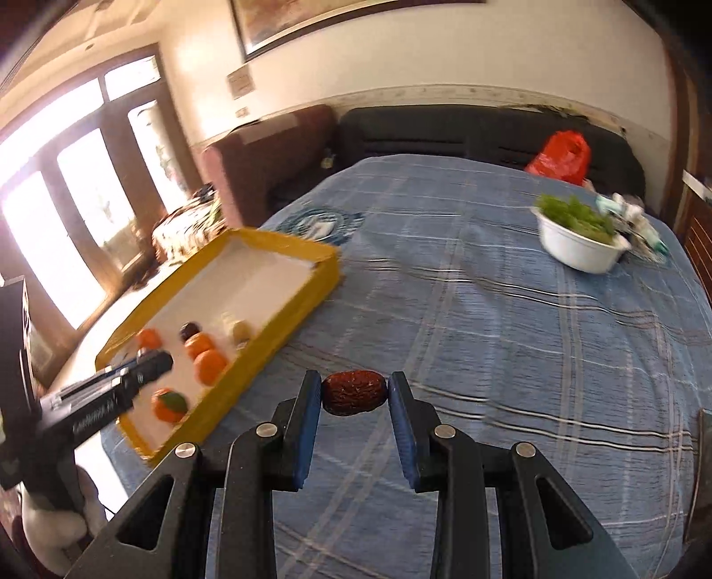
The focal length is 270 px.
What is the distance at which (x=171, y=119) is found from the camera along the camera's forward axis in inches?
82.19

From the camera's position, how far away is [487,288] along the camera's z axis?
286mm

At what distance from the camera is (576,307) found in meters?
0.235

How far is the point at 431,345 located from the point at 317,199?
0.413m

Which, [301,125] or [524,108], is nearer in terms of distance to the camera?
[524,108]

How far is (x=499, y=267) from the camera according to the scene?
1.008ft

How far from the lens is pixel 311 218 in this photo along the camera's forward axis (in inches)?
18.82

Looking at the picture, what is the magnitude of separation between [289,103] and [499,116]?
1.593 metres

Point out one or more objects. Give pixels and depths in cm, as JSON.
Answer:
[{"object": "dark sofa", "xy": [445, 129], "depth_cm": 118.8}, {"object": "brown armchair", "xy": [267, 152], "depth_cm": 127.0}, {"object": "blue checked tablecloth", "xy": [512, 312], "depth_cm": 25.6}, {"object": "wrinkled dark red date", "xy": [354, 393], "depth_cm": 11.6}, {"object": "red plastic bag", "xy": [561, 158], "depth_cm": 67.8}, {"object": "tray", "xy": [285, 243], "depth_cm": 37.5}]

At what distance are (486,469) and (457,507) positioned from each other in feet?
0.075

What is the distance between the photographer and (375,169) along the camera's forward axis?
60.9 centimetres

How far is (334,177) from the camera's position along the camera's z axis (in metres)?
0.619

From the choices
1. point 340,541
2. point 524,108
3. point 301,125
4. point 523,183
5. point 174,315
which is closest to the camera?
point 340,541

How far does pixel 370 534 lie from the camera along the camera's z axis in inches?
5.58

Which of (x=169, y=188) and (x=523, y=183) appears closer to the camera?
(x=523, y=183)

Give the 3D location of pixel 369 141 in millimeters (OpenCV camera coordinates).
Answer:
(102, -993, 1426)

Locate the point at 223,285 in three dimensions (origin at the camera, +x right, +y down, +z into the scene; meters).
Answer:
(-0.189, -0.031, 0.371)

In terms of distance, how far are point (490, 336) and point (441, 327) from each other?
0.168ft
